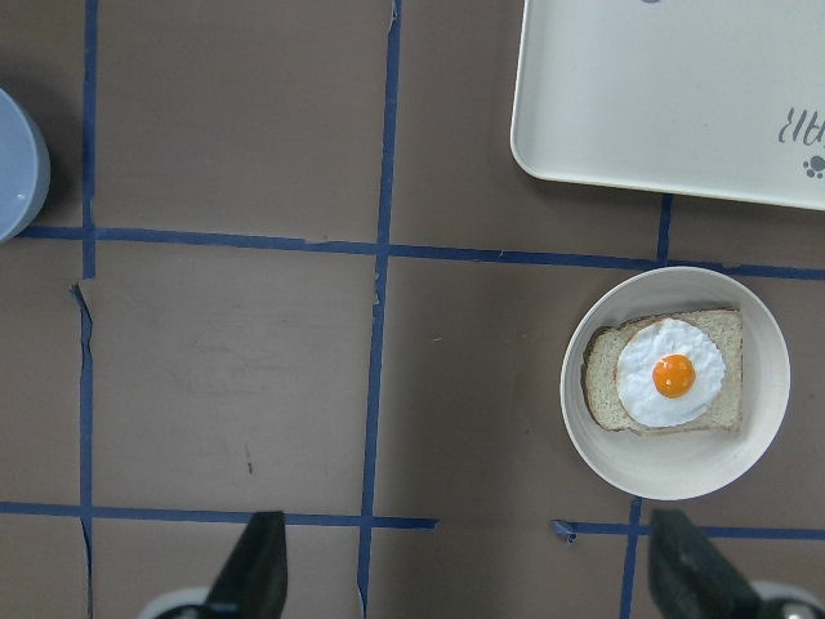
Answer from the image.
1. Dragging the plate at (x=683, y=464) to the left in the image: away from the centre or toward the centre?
toward the centre
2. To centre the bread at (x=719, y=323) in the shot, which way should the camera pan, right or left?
right
